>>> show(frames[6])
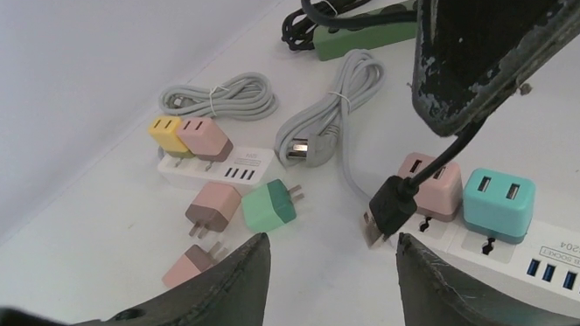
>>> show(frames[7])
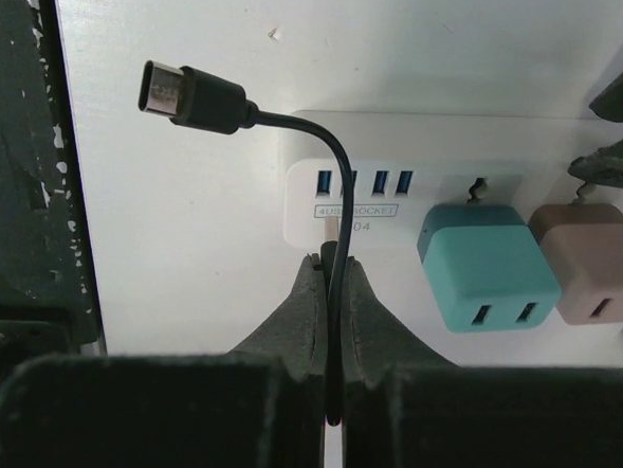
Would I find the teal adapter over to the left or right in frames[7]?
right
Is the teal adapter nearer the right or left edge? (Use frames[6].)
right
